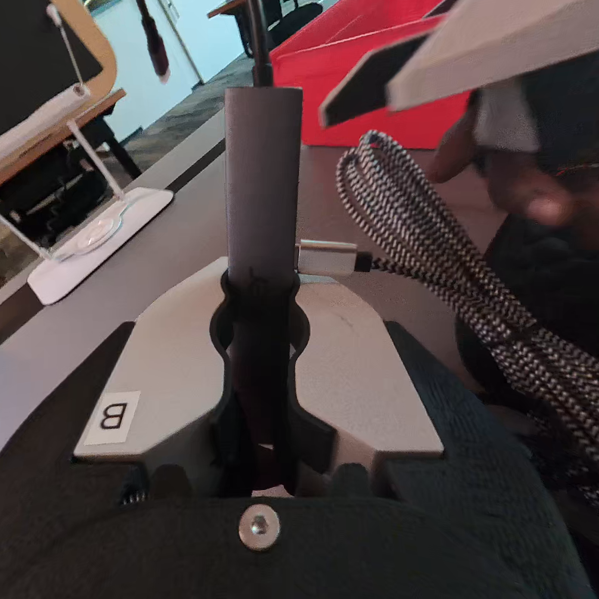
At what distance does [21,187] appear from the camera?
1356 mm

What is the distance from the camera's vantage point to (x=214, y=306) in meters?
0.097

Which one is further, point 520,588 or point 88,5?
point 88,5

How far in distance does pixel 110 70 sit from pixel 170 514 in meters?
0.525

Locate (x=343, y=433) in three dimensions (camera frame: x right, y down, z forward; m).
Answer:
(0.007, 0.025, 0.068)

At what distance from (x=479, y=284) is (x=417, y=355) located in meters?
0.046

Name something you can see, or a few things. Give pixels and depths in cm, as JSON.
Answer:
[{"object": "grey hub", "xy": [262, 179], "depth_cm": 9.4}, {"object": "grey table", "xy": [127, 291], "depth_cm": 35.6}]

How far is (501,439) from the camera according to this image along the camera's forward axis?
70mm

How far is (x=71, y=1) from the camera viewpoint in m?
0.369

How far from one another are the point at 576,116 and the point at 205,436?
0.429ft

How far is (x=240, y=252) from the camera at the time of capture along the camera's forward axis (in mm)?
103

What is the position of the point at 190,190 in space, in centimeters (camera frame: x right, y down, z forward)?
(-15.9, -15.6, 47.3)

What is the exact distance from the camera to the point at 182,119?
3818 mm

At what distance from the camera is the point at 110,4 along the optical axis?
3.605 m

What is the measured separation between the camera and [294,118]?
87 mm

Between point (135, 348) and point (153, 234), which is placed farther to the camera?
point (153, 234)

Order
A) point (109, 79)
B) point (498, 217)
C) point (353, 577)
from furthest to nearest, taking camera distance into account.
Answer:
1. point (109, 79)
2. point (498, 217)
3. point (353, 577)

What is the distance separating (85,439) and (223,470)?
0.085 m
